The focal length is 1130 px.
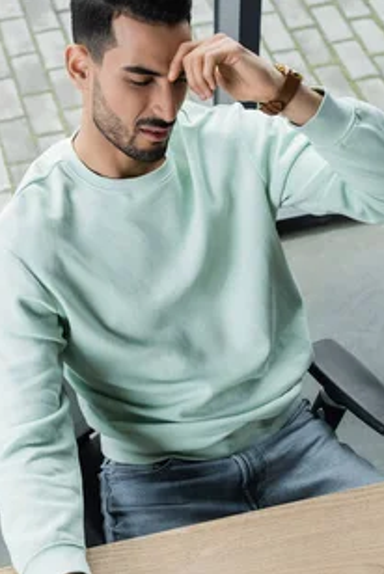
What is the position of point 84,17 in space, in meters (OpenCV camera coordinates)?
(-0.16, -0.39, 1.68)

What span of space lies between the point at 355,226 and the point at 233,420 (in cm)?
152

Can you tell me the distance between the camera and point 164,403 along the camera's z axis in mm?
1947

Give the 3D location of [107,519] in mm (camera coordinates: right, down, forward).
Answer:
(-152, 414, 1997)

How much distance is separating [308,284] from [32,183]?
5.08ft

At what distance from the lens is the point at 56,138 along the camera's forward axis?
10.7ft

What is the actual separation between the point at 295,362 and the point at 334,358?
0.24 feet

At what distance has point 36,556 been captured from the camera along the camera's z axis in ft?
5.20

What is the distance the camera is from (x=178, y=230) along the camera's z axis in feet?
6.07

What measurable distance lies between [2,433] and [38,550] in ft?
0.66

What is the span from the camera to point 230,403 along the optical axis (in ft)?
6.49

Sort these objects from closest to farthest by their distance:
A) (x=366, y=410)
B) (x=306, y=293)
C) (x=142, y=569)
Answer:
(x=142, y=569) → (x=366, y=410) → (x=306, y=293)

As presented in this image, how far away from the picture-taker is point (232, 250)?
190 centimetres

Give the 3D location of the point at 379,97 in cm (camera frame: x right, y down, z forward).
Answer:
(55, -55, 335)

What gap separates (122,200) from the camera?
1.80 meters

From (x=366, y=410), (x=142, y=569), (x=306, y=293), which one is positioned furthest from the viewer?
(x=306, y=293)

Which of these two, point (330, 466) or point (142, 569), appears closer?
point (142, 569)

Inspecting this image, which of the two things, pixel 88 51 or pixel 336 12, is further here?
pixel 336 12

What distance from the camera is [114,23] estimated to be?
1661mm

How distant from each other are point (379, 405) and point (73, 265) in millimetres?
581

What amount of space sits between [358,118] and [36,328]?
60cm

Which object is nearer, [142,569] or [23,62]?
[142,569]

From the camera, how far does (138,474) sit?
2015 millimetres
